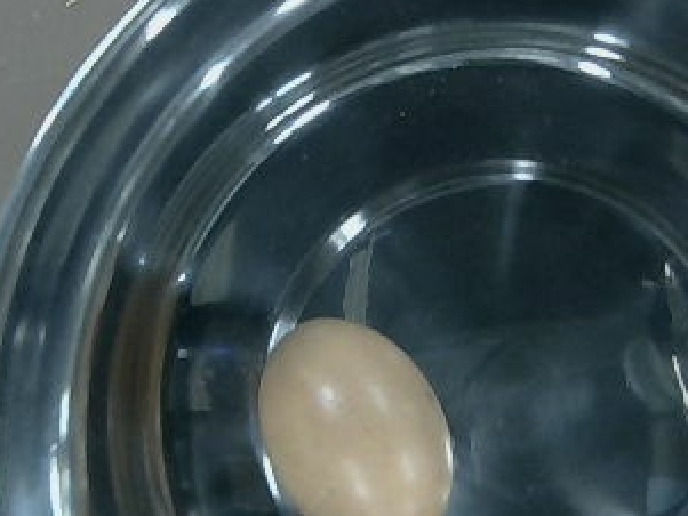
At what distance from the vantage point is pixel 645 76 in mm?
256

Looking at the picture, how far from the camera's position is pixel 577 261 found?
288 mm

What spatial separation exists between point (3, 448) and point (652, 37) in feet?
0.548

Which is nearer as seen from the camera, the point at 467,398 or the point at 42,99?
the point at 467,398

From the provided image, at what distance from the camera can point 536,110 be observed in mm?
269

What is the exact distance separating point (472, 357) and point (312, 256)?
0.052 m

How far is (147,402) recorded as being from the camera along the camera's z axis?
23.5 cm

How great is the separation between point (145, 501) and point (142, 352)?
0.106 feet

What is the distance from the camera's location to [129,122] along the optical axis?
0.200 metres

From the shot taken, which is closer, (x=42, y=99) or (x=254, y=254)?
(x=254, y=254)

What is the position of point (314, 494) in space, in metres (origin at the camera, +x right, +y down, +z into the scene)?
(-0.007, 0.058, 0.262)

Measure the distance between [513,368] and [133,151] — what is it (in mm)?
131

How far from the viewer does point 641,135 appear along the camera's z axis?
0.887 feet

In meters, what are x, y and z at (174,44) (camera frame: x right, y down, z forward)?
(-0.032, -0.040, 0.199)

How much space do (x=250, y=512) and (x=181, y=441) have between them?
0.092 feet

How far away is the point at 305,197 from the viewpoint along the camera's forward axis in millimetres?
267

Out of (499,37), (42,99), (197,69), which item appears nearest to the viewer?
(197,69)

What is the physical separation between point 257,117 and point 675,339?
0.132m

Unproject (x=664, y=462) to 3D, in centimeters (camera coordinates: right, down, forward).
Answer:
(8.8, 5.6, 29.0)

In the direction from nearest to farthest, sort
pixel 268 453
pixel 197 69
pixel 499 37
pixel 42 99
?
1. pixel 197 69
2. pixel 499 37
3. pixel 268 453
4. pixel 42 99

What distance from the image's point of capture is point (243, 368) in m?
0.273

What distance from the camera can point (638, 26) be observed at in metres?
0.242

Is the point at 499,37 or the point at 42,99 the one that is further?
the point at 42,99
